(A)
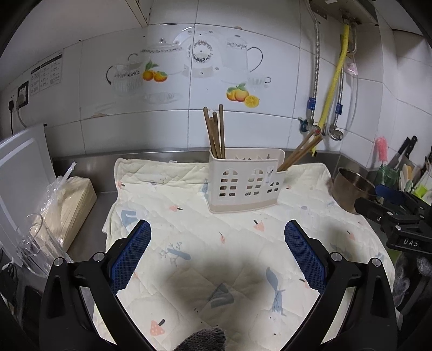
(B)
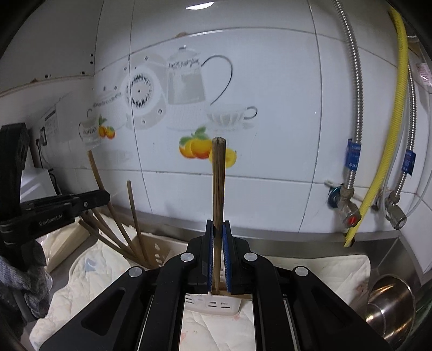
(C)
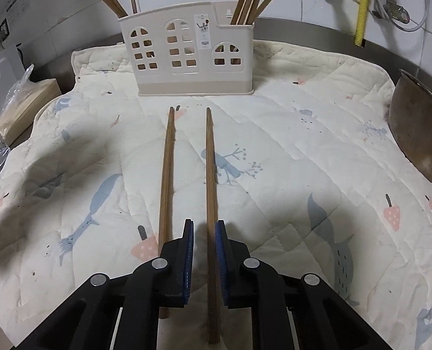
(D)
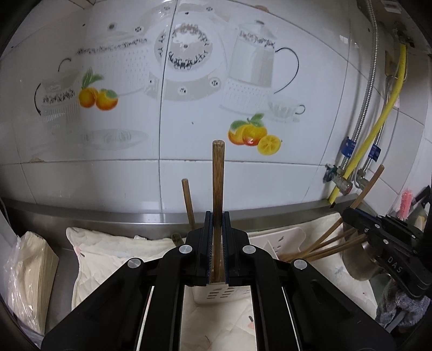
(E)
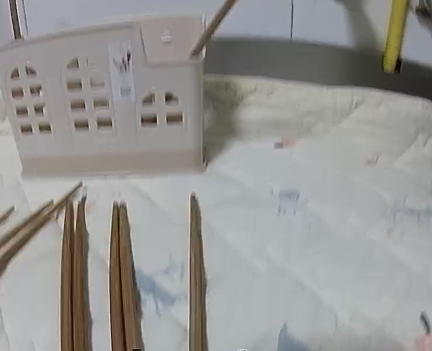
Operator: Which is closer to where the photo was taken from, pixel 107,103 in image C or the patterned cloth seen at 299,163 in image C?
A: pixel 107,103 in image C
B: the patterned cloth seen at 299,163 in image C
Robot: B: the patterned cloth seen at 299,163 in image C
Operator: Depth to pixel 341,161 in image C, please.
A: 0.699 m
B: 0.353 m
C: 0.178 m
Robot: C: 0.178 m
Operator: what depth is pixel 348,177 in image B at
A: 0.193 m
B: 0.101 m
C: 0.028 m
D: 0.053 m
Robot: A: 0.193 m
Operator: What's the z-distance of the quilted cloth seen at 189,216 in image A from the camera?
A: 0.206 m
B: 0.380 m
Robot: B: 0.380 m
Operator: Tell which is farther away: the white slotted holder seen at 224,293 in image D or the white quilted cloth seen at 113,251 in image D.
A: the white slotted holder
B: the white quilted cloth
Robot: B: the white quilted cloth
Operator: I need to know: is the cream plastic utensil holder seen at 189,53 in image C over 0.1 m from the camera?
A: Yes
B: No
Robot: A: Yes
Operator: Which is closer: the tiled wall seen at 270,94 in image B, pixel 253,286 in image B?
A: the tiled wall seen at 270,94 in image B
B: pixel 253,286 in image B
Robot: B: pixel 253,286 in image B
